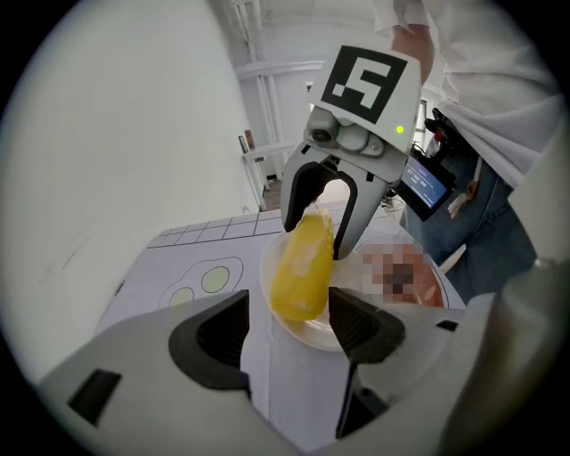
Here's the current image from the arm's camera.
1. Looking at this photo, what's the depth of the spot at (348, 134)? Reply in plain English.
The range from the camera to the spot at (348, 134) is 9.0 cm.
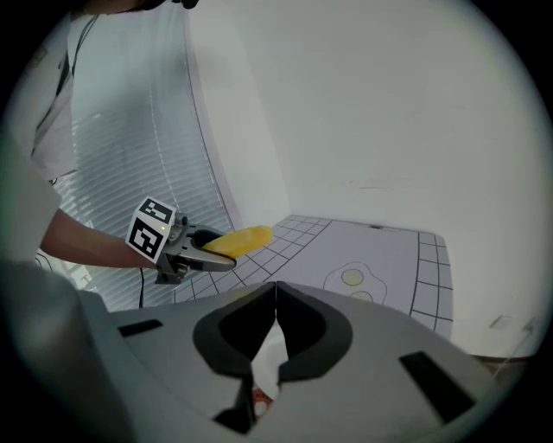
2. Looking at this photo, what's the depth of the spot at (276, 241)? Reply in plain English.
The range from the camera to the spot at (276, 241) is 45.9 cm.
